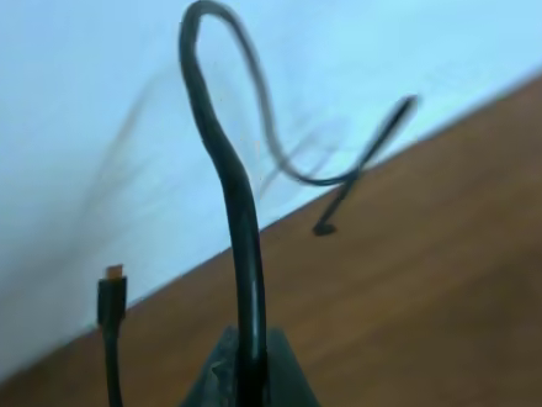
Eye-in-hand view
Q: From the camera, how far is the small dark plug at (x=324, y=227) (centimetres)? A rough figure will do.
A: Close to 43 centimetres.
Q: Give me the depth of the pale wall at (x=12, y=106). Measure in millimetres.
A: About 244 millimetres.
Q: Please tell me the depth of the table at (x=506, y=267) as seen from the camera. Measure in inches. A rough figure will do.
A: Close to 14 inches.
